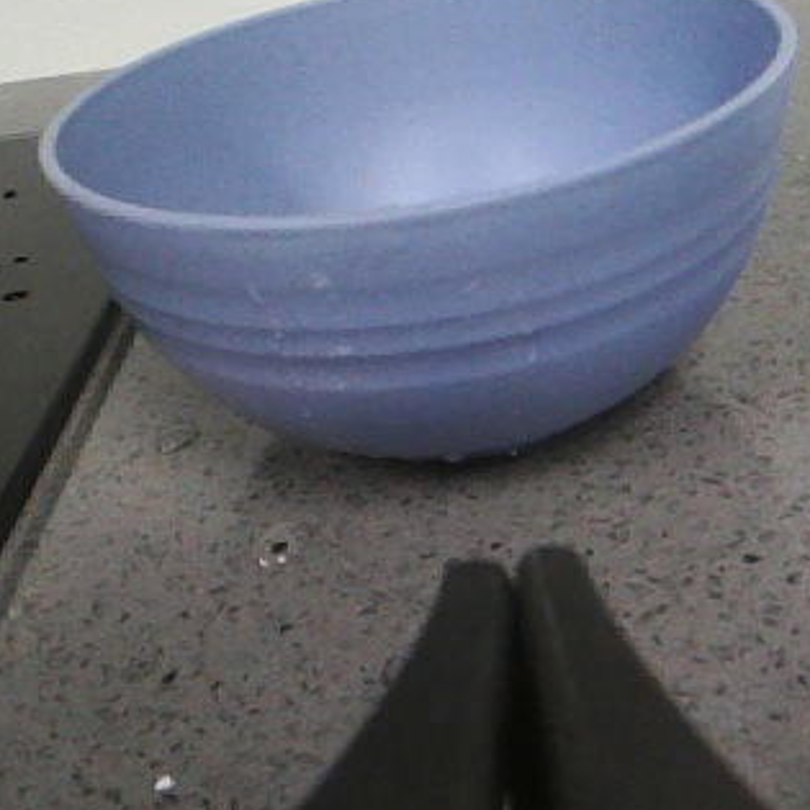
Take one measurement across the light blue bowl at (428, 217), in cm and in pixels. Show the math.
Real span ≈ 12.2 cm
Opposite edges: (101, 268), (776, 171)
Apparent span = √((776 − 101)² + (268 − 171)²) = 682 px
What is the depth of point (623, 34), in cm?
31.0
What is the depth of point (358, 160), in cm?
32.7
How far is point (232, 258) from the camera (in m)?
0.200
